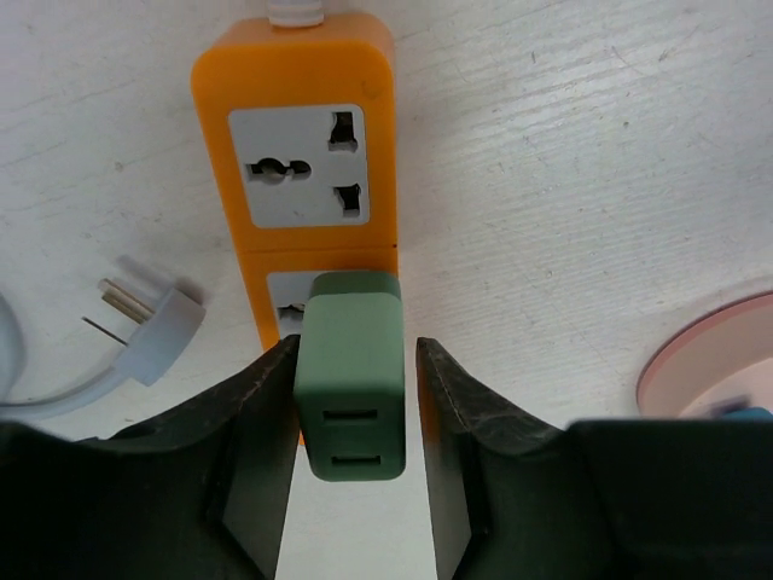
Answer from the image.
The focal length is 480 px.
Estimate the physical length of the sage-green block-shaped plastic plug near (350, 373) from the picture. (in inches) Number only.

2.4

